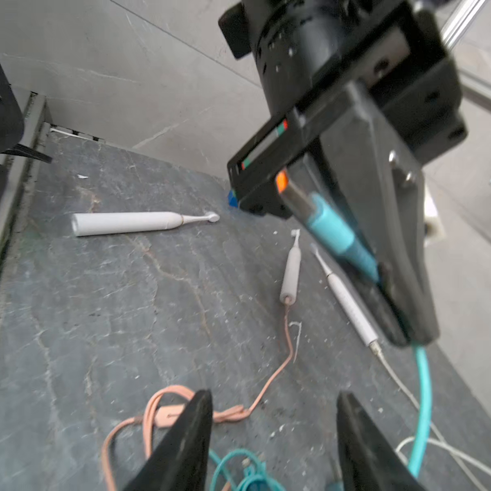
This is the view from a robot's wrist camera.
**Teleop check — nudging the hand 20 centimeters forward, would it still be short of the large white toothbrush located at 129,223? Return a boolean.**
true

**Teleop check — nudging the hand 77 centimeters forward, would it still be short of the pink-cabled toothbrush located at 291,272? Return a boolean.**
false

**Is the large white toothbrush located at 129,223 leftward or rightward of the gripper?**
left

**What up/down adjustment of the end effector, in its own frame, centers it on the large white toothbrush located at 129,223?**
down 4.5 centimeters

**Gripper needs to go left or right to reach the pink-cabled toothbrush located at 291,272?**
right

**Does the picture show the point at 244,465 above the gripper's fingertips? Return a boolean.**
false

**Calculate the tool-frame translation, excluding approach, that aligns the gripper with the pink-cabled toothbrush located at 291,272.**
right 1.8 centimeters and down 15.2 centimeters

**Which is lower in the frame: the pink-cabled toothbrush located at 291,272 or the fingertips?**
the fingertips

